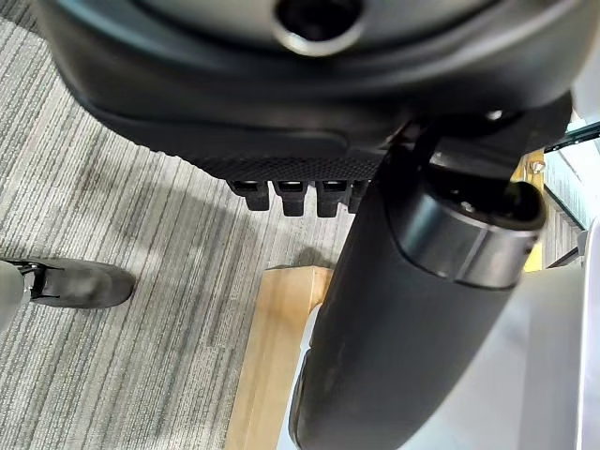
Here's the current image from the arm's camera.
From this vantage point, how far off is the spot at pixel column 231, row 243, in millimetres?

546 millimetres.

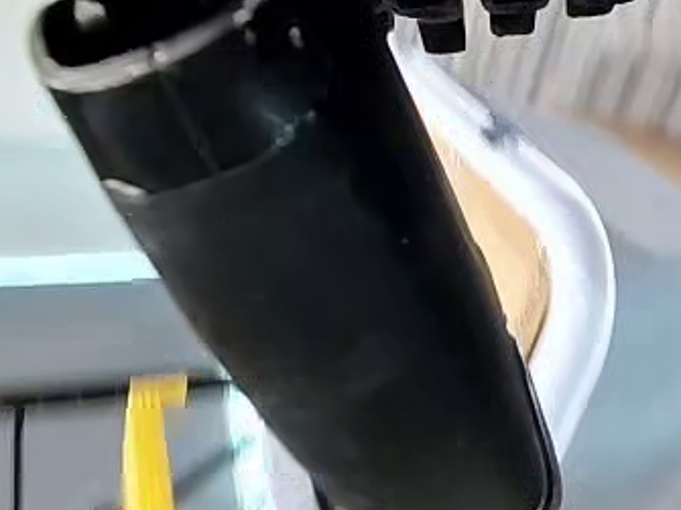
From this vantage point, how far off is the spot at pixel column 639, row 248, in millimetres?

319 millimetres.

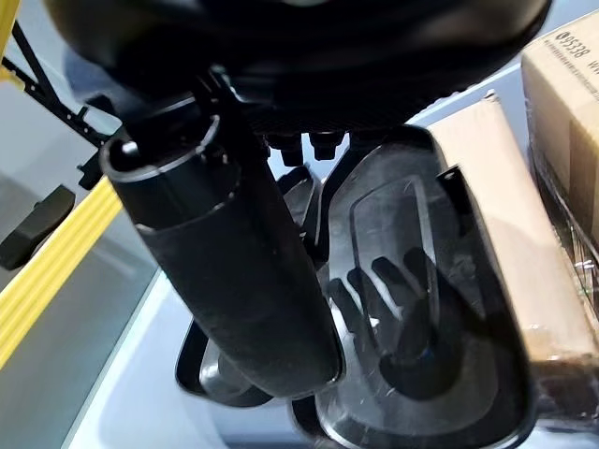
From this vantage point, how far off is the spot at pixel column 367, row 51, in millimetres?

48 millimetres.

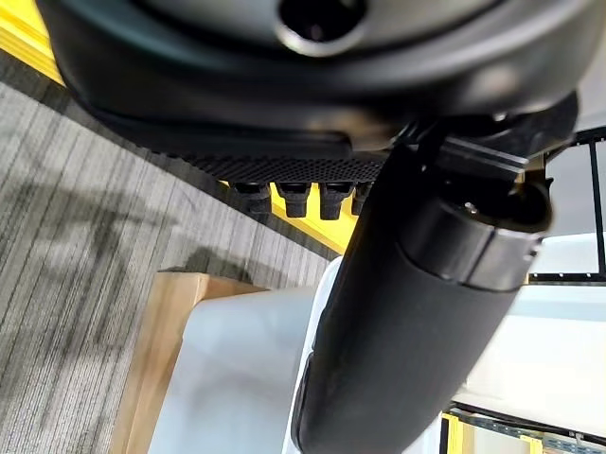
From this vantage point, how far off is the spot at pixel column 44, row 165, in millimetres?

462 millimetres.

